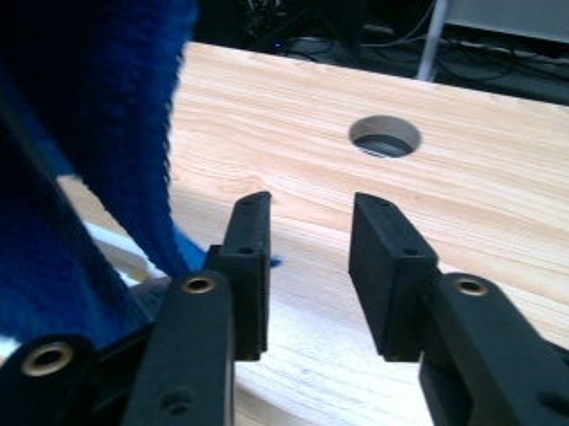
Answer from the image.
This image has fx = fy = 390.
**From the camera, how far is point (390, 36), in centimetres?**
176.8 centimetres

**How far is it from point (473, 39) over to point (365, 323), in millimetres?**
1855 millimetres

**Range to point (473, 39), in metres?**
1.661 metres

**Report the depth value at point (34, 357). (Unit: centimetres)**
5.7 centimetres

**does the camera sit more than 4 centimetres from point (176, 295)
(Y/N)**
Y

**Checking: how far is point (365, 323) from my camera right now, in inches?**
7.0 inches

